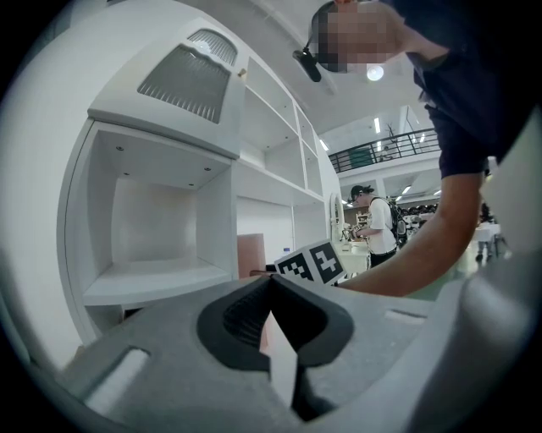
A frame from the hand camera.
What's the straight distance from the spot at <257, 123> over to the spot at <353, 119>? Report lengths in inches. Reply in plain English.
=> Straight-line distance, the spot at <257, 123> to the spot at <353, 119>: 194.5 inches.
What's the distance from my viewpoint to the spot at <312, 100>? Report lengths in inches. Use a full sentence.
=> The spot at <312, 100> lies at roughly 135.4 inches from the camera.
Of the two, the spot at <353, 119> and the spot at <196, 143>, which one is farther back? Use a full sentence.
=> When the spot at <353, 119> and the spot at <196, 143> are compared by camera distance, the farther is the spot at <353, 119>.
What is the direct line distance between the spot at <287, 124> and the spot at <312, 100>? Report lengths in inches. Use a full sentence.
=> The estimated distance from the spot at <312, 100> to the spot at <287, 124> is 187.6 inches.
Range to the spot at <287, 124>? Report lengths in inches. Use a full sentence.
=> In this image, the depth of the spot at <287, 124> is roughly 20.8 inches.
